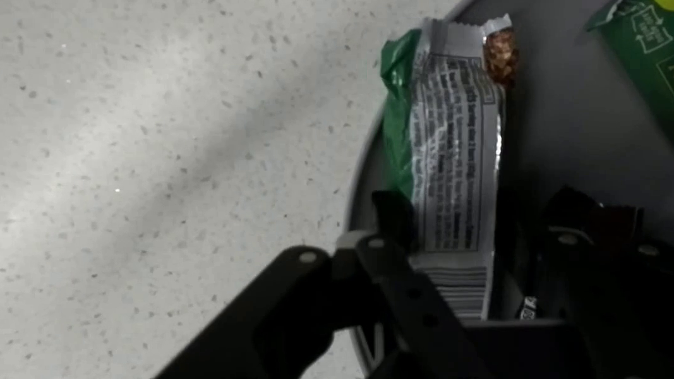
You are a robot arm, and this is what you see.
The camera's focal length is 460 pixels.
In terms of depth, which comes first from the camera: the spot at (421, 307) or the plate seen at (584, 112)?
The spot at (421, 307)

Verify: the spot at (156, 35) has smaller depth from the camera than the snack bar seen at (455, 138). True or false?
False

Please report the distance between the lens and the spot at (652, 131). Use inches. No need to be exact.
Around 7 inches

